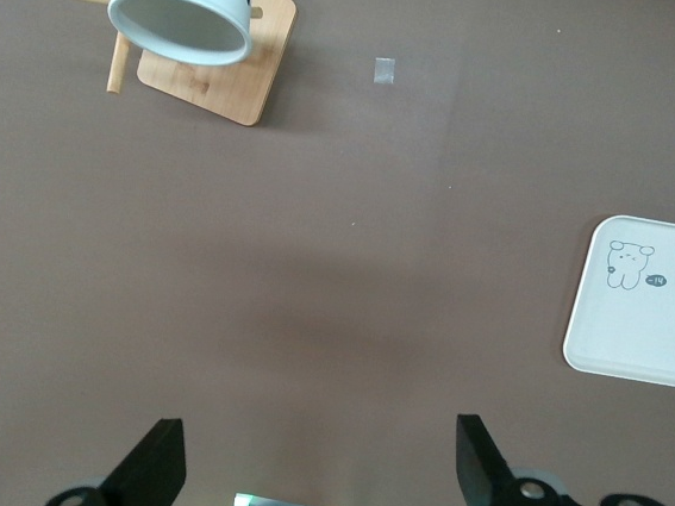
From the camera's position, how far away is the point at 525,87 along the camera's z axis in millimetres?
562

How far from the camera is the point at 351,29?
0.56 meters

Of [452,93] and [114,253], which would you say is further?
[114,253]

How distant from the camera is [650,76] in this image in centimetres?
54.9

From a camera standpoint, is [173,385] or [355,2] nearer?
[355,2]

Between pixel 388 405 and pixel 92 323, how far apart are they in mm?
438

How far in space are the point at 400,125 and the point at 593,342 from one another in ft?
1.29

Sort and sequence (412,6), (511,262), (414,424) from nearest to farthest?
1. (412,6)
2. (511,262)
3. (414,424)

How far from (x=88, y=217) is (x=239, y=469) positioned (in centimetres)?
42.4

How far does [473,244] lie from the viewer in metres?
0.60

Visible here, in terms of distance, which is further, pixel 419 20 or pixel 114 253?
pixel 114 253

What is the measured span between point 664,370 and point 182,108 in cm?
74.0

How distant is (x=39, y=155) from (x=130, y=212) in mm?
139

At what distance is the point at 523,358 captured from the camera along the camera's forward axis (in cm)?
63.1

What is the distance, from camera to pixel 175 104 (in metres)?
0.59

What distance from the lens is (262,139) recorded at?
596mm

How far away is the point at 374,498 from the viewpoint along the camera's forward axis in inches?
27.18

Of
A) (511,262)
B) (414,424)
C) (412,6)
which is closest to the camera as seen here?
(412,6)

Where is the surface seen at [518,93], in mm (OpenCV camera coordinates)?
(225, -199, 564)

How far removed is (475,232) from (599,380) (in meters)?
0.28

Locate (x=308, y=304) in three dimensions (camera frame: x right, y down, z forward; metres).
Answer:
(-0.039, 0.070, 0.635)

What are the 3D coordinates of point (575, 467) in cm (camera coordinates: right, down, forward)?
(34.9, 31.4, 65.9)

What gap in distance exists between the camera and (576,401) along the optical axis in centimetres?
63.9
